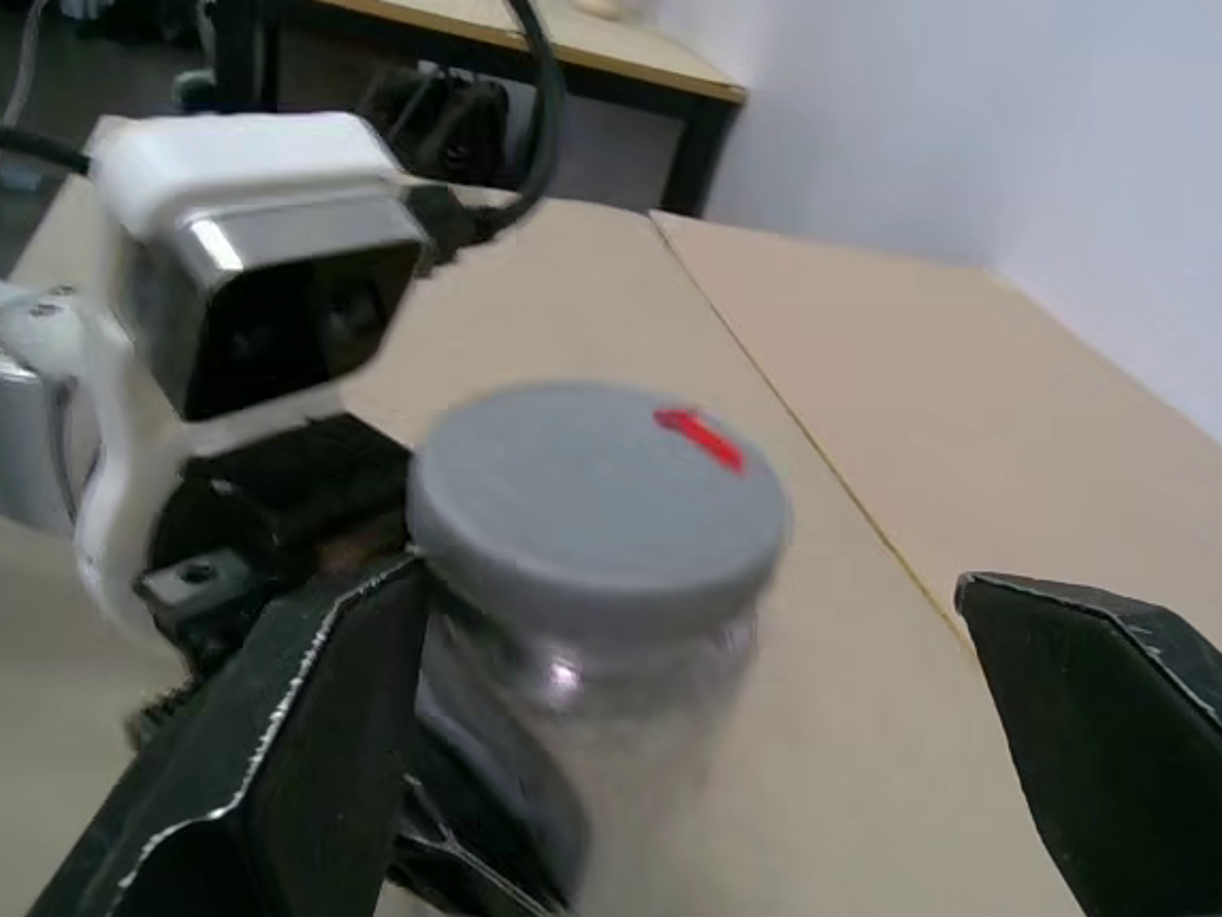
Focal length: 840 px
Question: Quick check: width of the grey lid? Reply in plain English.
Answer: Best guess: 4.5 cm.

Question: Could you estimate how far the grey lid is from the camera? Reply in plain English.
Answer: It's roughly 9.7 cm from the lens.

